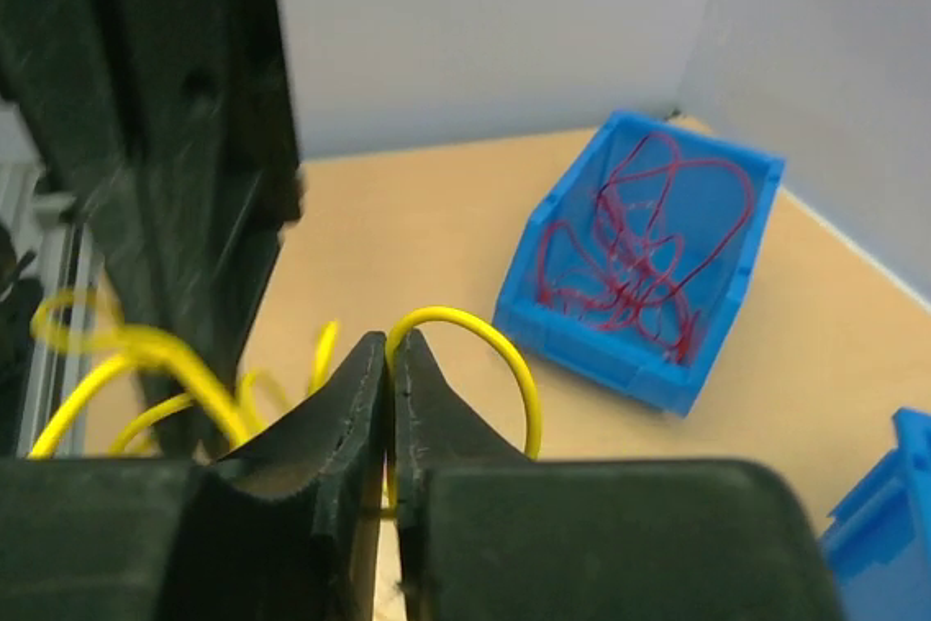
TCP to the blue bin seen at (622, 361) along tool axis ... 151 mm
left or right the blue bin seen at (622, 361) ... right
